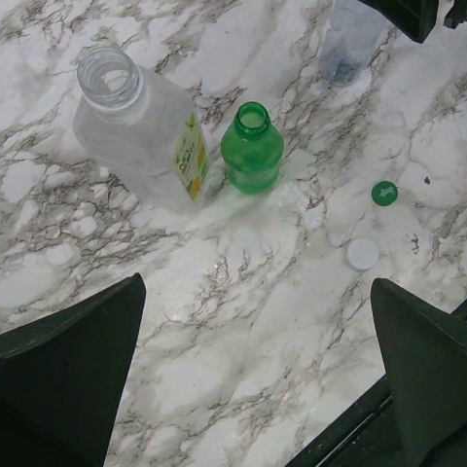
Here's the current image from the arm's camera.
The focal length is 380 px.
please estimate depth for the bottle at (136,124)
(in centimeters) Looks like 26.5 centimeters.
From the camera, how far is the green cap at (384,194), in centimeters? Roughly 46.2 centimeters.
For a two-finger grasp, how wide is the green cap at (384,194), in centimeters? Looks like 3.0 centimeters.
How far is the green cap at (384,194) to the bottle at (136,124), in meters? Best guess: 0.304 meters.
